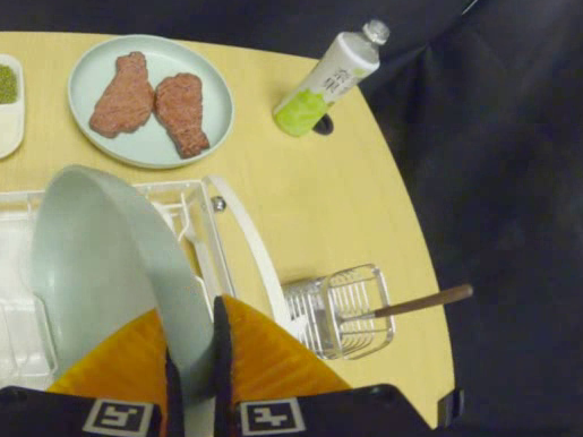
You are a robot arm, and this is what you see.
Identify the one closer to the camera: the spot at pixel (358, 112) or the spot at pixel (57, 148). Format: JSON
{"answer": "spot at pixel (57, 148)"}
Tell me how far into the scene the spot at pixel (316, 40) sits, measured from the camera. I need it in centimeters. Roughly is fine. Format: JSON
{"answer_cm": 71}
Straight-line distance, the spot at pixel (490, 105) to the spot at pixel (438, 221)? I need it in centimeters. Roughly is fine. Format: JSON
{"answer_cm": 40}
Give me the difference in range between the spot at pixel (490, 105) and the spot at pixel (277, 160), the first being farther. I need it in centimeters. Roughly is fine. Format: JSON
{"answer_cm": 31}
